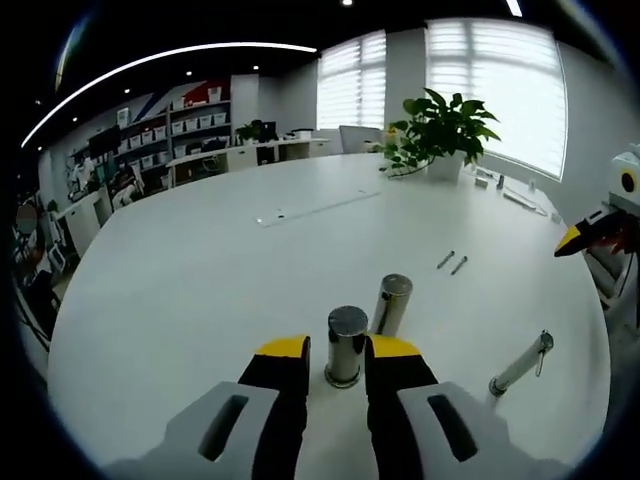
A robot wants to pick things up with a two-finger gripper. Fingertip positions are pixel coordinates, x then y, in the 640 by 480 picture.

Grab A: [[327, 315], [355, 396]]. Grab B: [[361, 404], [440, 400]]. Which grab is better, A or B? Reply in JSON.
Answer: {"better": "A", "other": "misses"}

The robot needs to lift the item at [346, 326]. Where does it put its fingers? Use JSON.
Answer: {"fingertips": [[309, 347], [382, 354]]}

